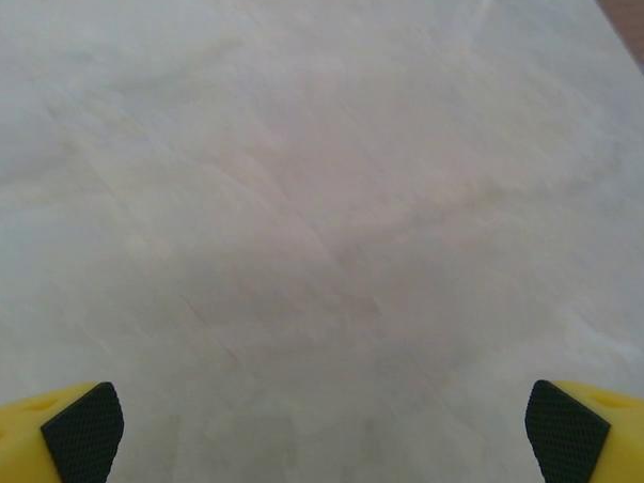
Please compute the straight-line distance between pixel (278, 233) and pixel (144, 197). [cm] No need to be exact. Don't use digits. six centimetres
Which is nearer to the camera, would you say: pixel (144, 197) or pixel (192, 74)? pixel (144, 197)
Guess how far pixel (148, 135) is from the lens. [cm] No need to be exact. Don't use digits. eighteen centimetres
